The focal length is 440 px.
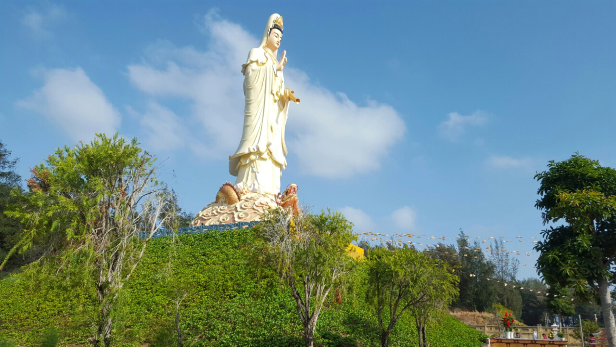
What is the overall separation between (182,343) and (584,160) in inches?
378

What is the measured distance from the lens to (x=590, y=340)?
1602cm

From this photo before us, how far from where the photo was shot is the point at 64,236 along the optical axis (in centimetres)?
717

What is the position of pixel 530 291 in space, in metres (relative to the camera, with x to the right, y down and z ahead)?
(17.39, 9.25, 34.25)

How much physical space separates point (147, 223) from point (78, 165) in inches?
53.9

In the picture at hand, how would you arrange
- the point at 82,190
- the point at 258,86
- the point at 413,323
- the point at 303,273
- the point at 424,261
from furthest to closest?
1. the point at 258,86
2. the point at 413,323
3. the point at 424,261
4. the point at 303,273
5. the point at 82,190

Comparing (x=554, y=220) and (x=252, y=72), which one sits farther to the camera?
(x=252, y=72)

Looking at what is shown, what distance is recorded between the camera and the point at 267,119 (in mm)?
18531

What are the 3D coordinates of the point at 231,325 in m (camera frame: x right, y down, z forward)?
(-1.61, 3.20, 9.23)

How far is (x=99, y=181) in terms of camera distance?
6.57 meters

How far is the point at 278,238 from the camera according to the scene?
26.5ft

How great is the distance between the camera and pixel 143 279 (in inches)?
480

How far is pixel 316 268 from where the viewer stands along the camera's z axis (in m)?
7.90

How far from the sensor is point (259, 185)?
17391 millimetres

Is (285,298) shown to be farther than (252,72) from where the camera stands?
No

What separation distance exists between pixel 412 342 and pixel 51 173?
8.78 metres

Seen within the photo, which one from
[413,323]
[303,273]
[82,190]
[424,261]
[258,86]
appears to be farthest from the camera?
[258,86]

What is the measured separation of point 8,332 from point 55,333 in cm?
208

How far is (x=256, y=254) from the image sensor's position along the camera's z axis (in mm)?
8242

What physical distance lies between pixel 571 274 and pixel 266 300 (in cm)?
649

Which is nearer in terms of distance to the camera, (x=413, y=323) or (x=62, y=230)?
(x=62, y=230)

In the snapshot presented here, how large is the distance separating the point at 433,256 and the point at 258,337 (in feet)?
68.2

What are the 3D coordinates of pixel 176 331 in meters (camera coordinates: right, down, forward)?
(-2.72, 3.27, 9.05)
